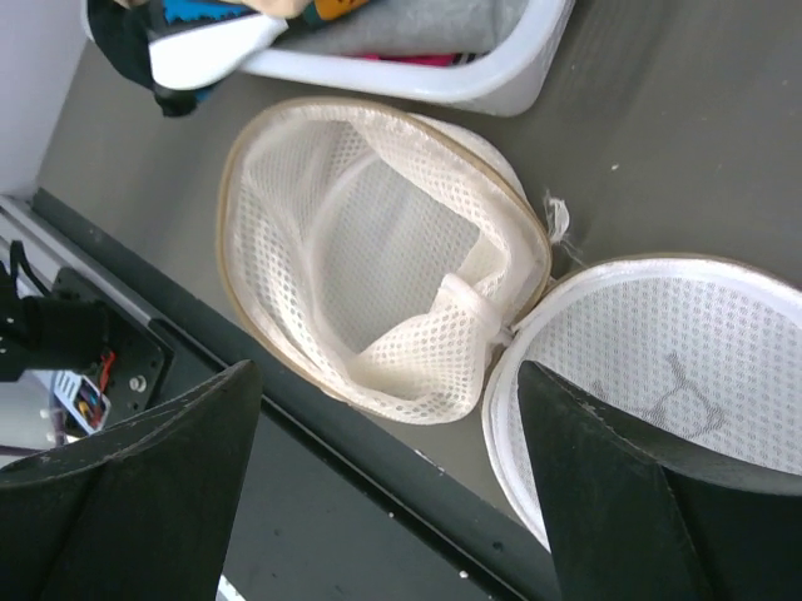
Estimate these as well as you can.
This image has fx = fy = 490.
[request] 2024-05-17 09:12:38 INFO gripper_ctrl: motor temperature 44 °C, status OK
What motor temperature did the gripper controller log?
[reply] The gripper controller logged a motor temperature of 44 °C.
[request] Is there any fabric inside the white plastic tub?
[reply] Yes, the tub holds some fabric, including a grey piece.
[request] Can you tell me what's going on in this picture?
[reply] Two dark gripper fingers reach over a grey surface holding white mesh containers with tan rims, with a white plastic tub of colourful fabric items behind them.
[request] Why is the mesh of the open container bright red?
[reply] It's not red; the mesh is white.
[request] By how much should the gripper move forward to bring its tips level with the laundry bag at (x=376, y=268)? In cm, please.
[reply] 12.1 centimeters
